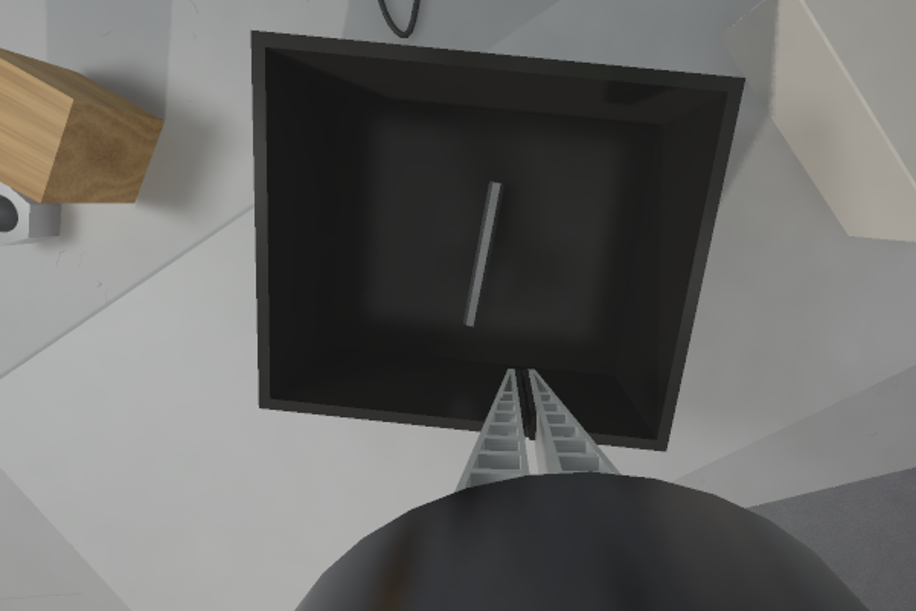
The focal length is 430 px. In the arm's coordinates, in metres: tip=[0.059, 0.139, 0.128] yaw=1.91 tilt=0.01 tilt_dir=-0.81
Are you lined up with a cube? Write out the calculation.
Cube: pixel (70, 136)
Where the gripper would land: (514, 318)
Error right in the picture ≈ -0.201 m
Error up in the picture ≈ 0.092 m
Picture right, in the arm's axes = (cos(yaw), sin(yaw)) = (cos(1.91), sin(1.91)) = (-0.333, 0.943)
Picture up, in the arm's axes = (-sin(yaw), cos(yaw)) = (-0.943, -0.333)
Move = error right · picture right + error up · picture up = -0.201 · (-0.333, 0.943) + 0.092 · (-0.943, -0.333) = (-0.020, -0.220) m
Goal = tip + move = (0.059, 0.139) + (-0.020, -0.220) = (0.039, -0.081) m
Distance to move = √((-0.020)² + (-0.220)²) = 0.221 m
Lined up (within 0.02 m)? 0.221 ≥ 0.02, so no
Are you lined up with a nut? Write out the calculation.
Nut: pixel (31, 218)
Where the gripper would land: (514, 318)
Error right in the picture ≈ -0.263 m
Error up in the picture ≈ 0.055 m
Picture right, in the arm's axes = (cos(yaw), sin(yaw)) = (cos(1.91), sin(1.91)) = (-0.333, 0.943)
Picture up, in the arm's axes = (-sin(yaw), cos(yaw)) = (-0.943, -0.333)
Move = error right · picture right + error up · picture up = -0.263 · (-0.333, 0.943) + 0.055 · (-0.943, -0.333) = (0.036, -0.266) m
Goal = tip + move = (0.059, 0.139) + (0.036, -0.266) = (0.095, -0.127) m
Distance to move = √(0.036² + (-0.266)²) = 0.268 m
Lined up (within 0.02 m)? 0.268 ≥ 0.02, so no
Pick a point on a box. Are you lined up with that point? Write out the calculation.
Box: pixel (875, 79)
Where the gripper would land: (514, 318)
Error right in the picture ≈ 0.136 m
Error up in the picture ≈ 0.113 m
Picture right, in the arm's axes = (cos(yaw), sin(yaw)) = (cos(1.91), sin(1.91)) = (-0.333, 0.943)
Picture up, in the arm's axes = (-sin(yaw), cos(yaw)) = (-0.943, -0.333)
Move = error right · picture right + error up · picture up = 0.136 · (-0.333, 0.943) + 0.113 · (-0.943, -0.333) = (-0.152, 0.091) m
Goal = tip + move = (0.059, 0.139) + (-0.152, 0.091) = (-0.093, 0.230) m
Distance to move = √((-0.152)² + 0.091²) = 0.177 m
Lined up (within 0.02 m)? 0.177 ≥ 0.02, so no
